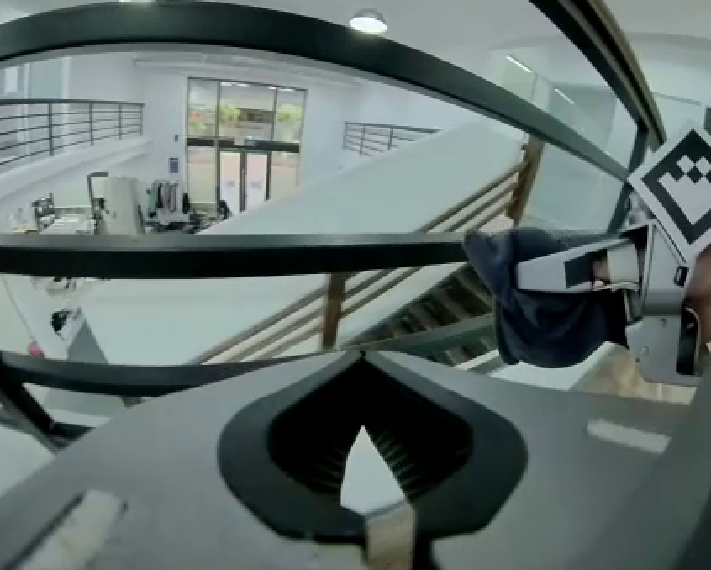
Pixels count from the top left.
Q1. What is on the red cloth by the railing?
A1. The cloth by the railing is dark blue or black, not red, and another gripper is holding it.

Q2. How far does the spot at (252, 157) lie from the point of view of this shot? A rough figure will do. Tell me briefly.
A2. It's 20 feet away.

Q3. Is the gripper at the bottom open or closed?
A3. It looks closed

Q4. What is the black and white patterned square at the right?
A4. A printed visual marker

